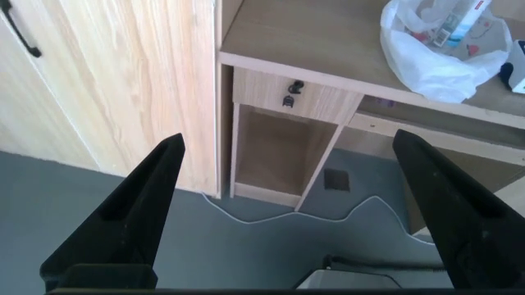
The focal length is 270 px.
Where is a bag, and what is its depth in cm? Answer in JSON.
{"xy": [441, 76], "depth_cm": 52.0}
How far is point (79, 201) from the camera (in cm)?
105.0
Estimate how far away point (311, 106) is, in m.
0.643
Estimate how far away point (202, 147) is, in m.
0.815
